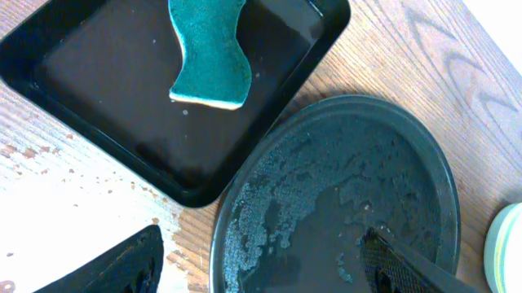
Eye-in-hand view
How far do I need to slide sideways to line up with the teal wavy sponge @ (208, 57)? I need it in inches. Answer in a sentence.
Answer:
The left/right displacement of the teal wavy sponge @ (208, 57) relative to the tool tip is 1.9 inches to the left.
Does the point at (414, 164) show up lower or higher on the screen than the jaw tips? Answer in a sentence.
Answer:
In the shot, the point at (414, 164) appears higher than the jaw tips.
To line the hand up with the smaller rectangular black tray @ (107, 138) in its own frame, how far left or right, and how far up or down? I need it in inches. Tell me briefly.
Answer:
You'd move 5.3 inches to the left and 0.8 inches down.
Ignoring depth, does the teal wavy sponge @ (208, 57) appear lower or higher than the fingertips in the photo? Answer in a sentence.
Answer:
The teal wavy sponge @ (208, 57) is higher in the photo.
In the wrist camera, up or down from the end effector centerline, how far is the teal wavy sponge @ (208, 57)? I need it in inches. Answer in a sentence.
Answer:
Relative to where the jaws point in the wrist view, the teal wavy sponge @ (208, 57) is 1.6 inches up.
